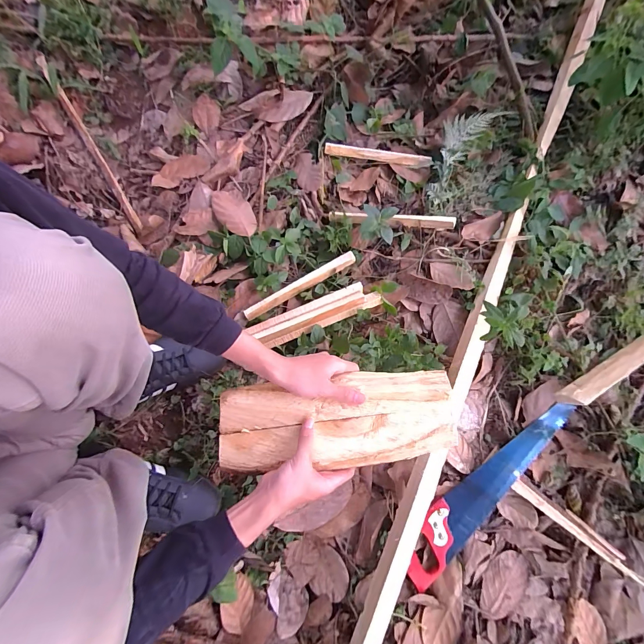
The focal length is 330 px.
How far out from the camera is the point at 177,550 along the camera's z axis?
1.258ft

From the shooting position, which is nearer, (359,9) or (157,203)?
(157,203)

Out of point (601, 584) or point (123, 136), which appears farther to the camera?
point (123, 136)

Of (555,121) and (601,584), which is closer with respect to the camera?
(601,584)

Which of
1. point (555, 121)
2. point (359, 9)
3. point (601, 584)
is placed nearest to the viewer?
point (601, 584)

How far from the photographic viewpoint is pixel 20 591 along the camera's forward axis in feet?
0.541

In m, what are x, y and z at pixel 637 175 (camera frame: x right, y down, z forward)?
(0.719, -0.335, 0.749)

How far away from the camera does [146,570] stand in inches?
14.58

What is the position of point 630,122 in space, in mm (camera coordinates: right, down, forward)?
(661, -427, 705)

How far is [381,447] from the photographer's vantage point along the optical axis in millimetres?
469

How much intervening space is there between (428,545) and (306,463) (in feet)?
1.146

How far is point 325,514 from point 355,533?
64 millimetres

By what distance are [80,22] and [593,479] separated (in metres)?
1.410

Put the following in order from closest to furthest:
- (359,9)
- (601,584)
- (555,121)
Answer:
(601,584) < (555,121) < (359,9)

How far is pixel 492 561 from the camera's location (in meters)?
0.612

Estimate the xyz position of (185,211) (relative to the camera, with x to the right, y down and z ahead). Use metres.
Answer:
(-0.283, -0.229, 0.679)

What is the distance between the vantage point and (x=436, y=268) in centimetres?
69.4

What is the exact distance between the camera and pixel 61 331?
0.658 feet

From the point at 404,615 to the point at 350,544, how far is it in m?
0.148

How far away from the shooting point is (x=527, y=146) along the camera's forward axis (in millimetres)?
712

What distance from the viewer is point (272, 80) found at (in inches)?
28.82

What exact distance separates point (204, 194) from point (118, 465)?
51.8cm

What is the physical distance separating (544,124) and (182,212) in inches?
31.42
